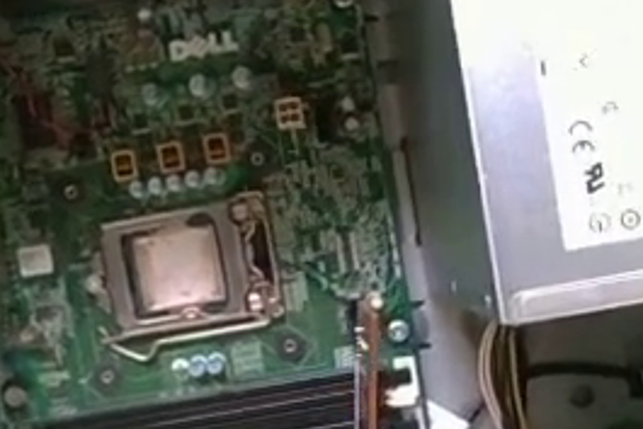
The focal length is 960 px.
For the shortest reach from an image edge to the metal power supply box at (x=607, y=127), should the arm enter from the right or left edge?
Right.
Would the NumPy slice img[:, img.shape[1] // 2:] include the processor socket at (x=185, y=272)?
No.
